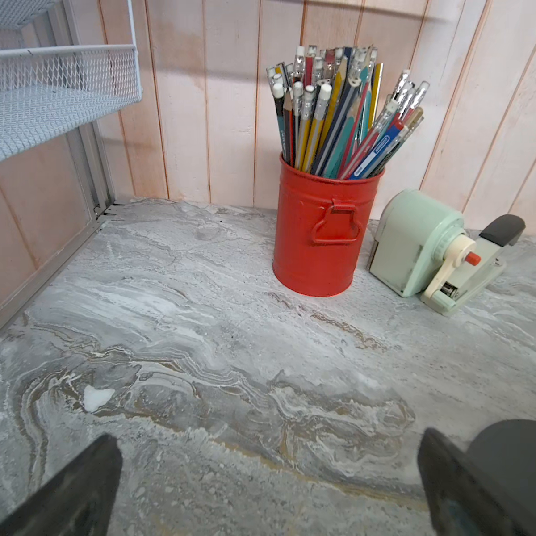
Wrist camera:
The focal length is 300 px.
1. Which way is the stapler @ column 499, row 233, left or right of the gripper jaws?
right
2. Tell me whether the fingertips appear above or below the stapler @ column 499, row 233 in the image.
below
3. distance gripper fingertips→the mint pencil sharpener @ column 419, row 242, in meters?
0.234 m
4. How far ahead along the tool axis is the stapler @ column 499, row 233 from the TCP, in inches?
9.2 in
